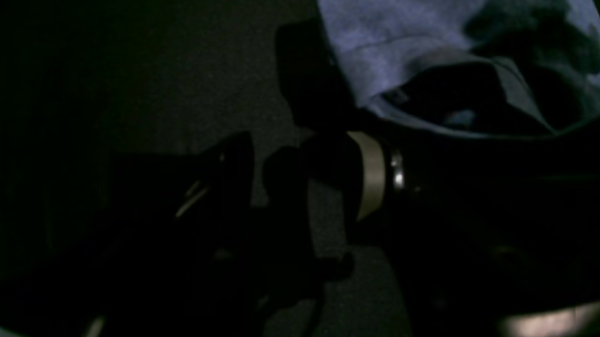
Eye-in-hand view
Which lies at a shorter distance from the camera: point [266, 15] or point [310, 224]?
point [310, 224]
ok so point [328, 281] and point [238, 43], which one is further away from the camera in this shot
point [238, 43]
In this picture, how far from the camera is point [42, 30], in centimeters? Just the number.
15.1
